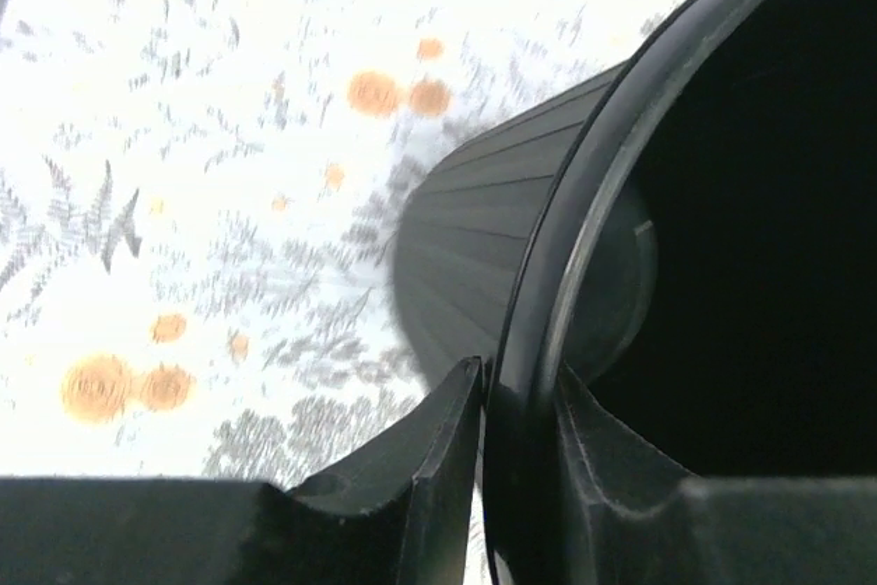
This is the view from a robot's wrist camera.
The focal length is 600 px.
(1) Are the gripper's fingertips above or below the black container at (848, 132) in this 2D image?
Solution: below
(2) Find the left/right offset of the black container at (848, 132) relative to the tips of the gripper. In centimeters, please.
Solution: 12.3cm right
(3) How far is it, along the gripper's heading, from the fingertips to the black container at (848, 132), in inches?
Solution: 4.2in
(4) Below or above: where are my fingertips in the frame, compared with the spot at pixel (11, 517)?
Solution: above
